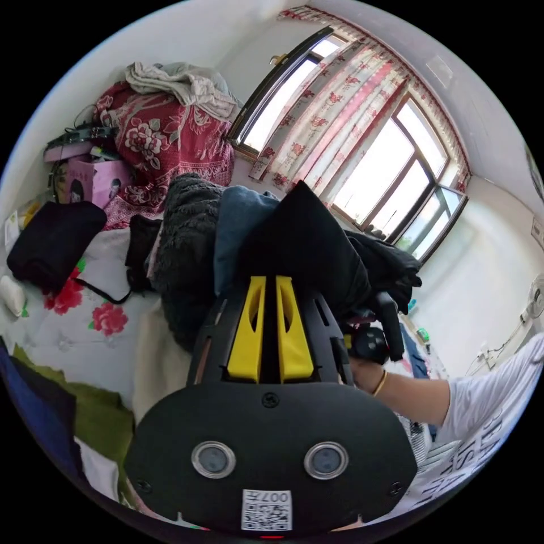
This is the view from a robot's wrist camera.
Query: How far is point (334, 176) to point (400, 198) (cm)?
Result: roughly 93.3 cm
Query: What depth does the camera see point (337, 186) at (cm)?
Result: I'd estimate 104.2 cm.
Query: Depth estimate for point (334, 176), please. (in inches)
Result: Looks like 40.2 in.
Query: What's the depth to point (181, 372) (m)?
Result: 0.193 m.
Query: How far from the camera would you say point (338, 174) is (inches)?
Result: It's 39.6 in away.
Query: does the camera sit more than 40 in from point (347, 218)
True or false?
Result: True.
